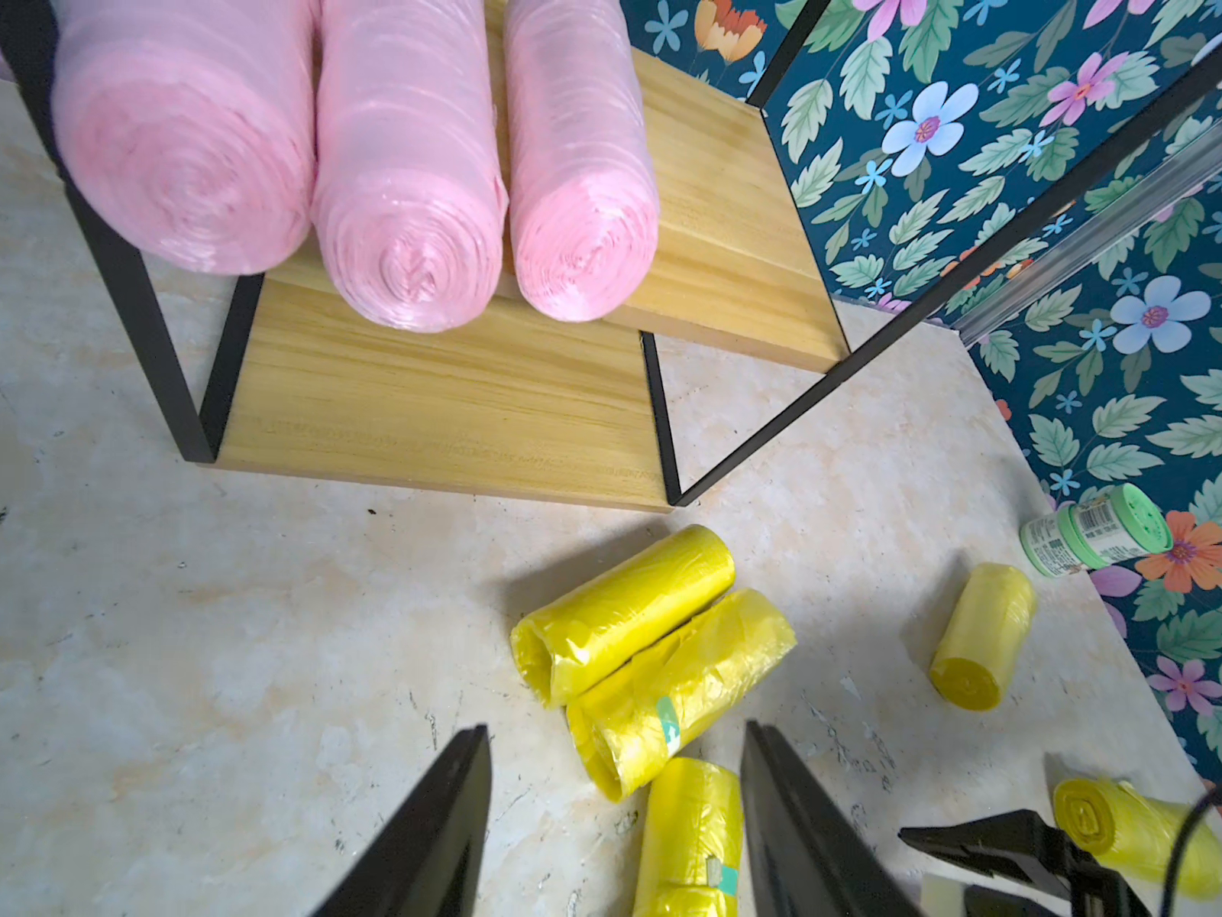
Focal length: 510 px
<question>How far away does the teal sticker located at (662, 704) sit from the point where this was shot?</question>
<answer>About 10.6 in.</answer>
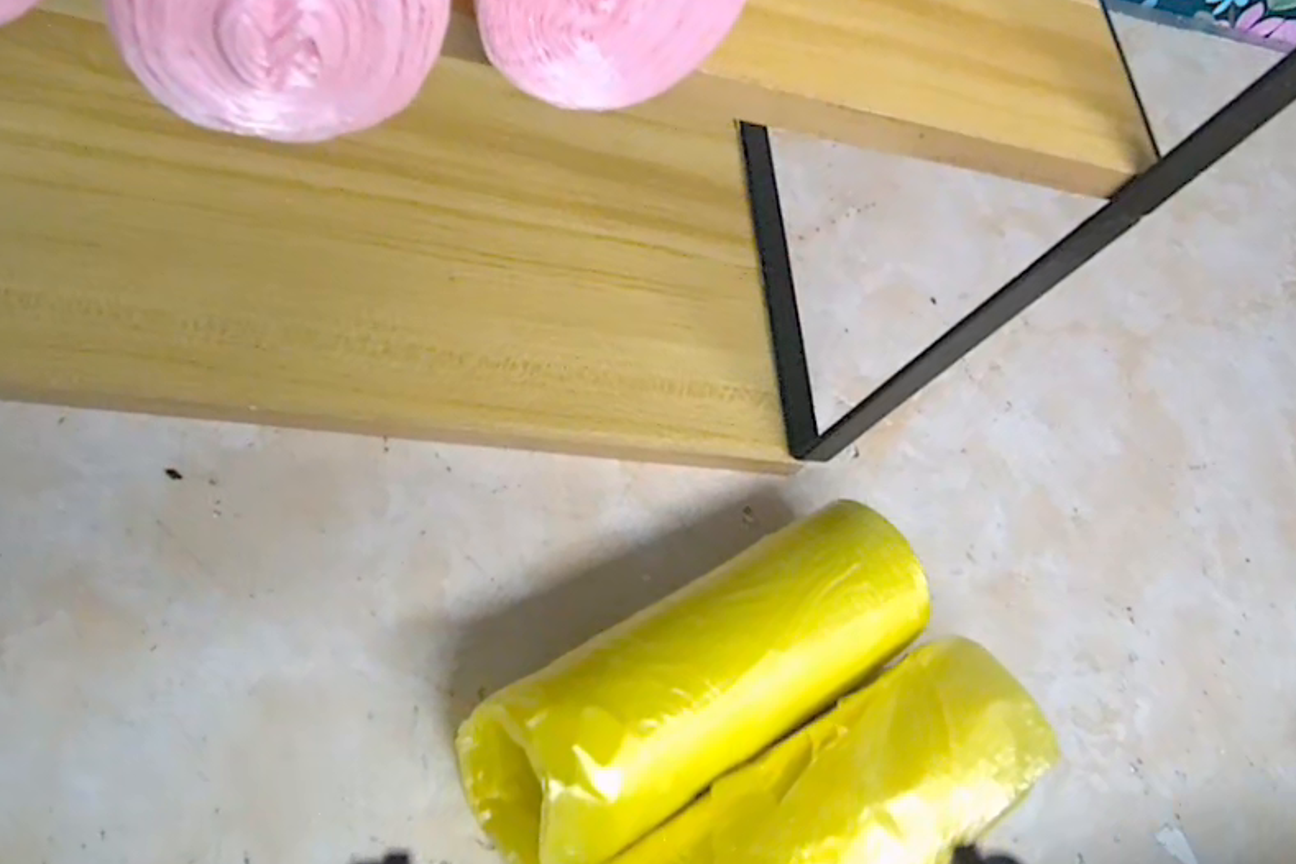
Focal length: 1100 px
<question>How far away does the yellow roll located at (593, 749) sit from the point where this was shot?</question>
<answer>About 10.8 in.</answer>
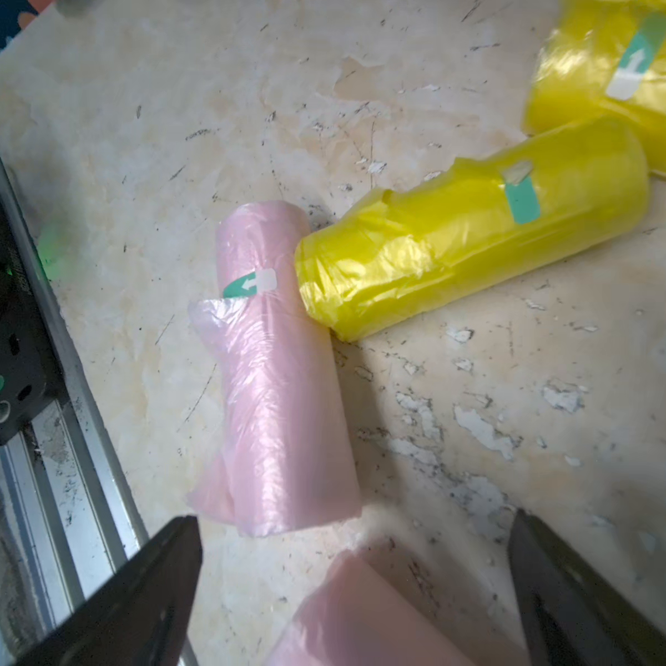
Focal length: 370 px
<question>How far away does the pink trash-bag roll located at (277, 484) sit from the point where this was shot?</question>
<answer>About 5.3 in.</answer>
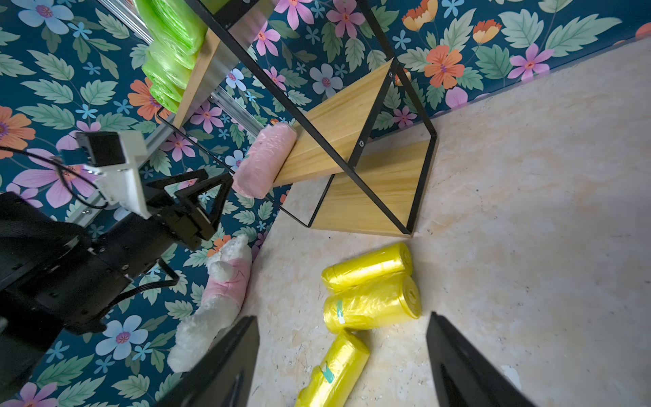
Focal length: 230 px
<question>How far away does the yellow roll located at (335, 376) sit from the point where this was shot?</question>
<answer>About 11.0 in.</answer>
